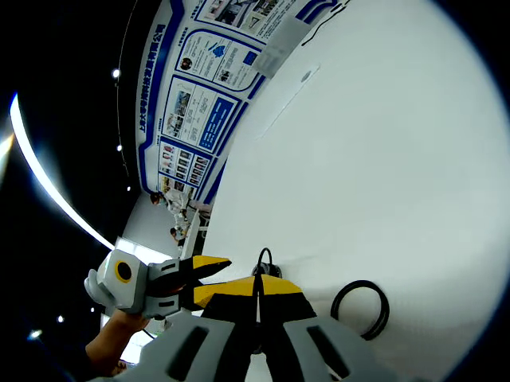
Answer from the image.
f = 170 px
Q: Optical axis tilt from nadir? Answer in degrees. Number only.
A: 71
